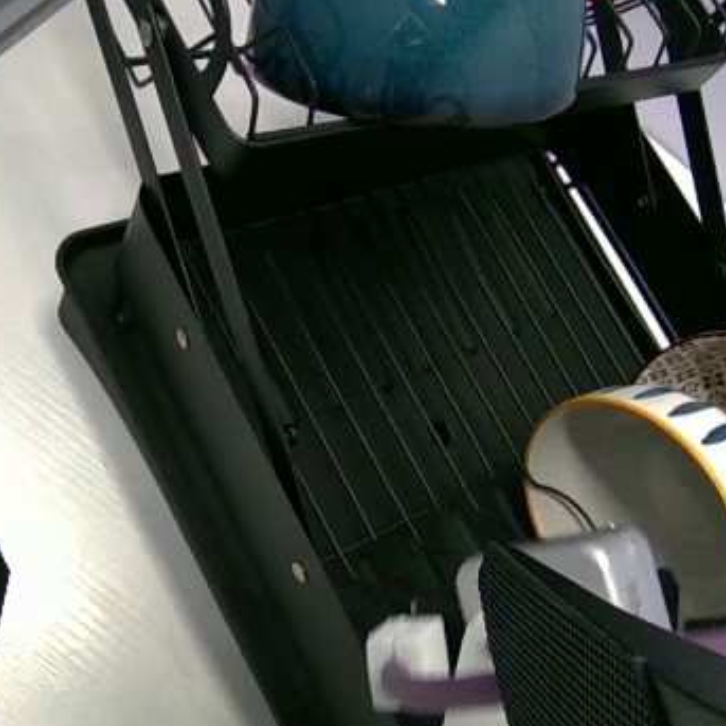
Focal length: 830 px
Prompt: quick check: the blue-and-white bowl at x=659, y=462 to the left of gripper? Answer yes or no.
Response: no

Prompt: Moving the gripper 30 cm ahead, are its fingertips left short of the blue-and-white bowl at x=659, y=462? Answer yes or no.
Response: no

